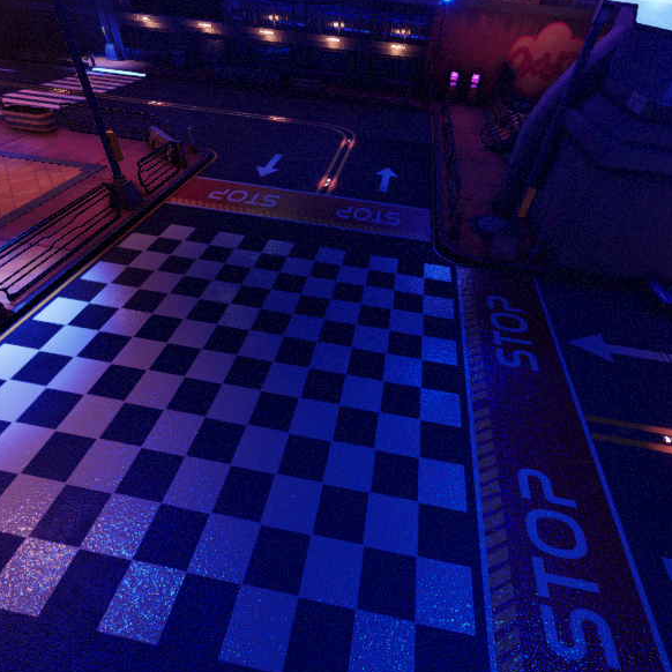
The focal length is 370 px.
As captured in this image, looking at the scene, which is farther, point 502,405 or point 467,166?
point 467,166

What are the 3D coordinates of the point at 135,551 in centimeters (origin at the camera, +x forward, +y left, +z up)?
(610, 326, -352)

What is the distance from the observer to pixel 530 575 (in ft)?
20.0

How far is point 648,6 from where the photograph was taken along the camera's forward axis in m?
6.56

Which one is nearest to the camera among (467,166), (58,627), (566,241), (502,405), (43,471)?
(58,627)

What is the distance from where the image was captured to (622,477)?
742 centimetres

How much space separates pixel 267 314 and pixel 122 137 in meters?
15.3

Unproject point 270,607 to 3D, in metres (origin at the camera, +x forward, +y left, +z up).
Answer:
(5.64, 0.99, -4.15)

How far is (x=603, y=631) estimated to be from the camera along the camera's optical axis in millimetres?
5609

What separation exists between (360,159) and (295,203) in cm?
620

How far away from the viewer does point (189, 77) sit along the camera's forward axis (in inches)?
1131

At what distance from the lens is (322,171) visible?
17795 millimetres

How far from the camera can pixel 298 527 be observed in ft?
21.2

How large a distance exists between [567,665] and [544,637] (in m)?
0.39

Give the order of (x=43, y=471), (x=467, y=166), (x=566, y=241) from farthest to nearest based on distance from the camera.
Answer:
(x=467, y=166), (x=566, y=241), (x=43, y=471)

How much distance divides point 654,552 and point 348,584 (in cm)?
550

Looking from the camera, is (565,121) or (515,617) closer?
(515,617)

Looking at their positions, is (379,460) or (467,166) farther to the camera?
(467,166)

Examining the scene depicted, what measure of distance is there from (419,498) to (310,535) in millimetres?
2134

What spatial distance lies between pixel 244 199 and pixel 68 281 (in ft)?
23.4

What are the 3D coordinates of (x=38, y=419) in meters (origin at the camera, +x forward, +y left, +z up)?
(7.70, 6.08, -1.72)

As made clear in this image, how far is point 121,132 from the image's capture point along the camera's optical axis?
19.9 m

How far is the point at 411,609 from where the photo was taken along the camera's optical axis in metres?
5.71
